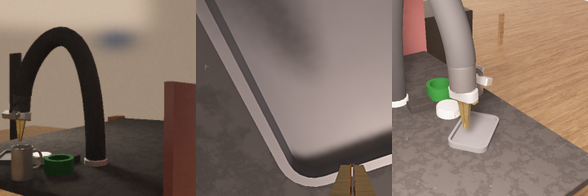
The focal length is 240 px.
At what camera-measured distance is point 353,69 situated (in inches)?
6.44

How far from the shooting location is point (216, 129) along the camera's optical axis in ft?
0.641

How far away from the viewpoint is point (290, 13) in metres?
0.160

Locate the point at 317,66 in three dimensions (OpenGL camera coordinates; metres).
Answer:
(0.016, 0.021, -0.167)

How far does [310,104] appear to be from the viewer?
0.176 metres

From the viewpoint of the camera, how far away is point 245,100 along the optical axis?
0.167m

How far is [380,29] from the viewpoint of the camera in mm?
154

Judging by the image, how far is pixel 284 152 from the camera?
0.576 feet

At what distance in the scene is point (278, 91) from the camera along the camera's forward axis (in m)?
0.176

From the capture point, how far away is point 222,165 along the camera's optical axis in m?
0.204
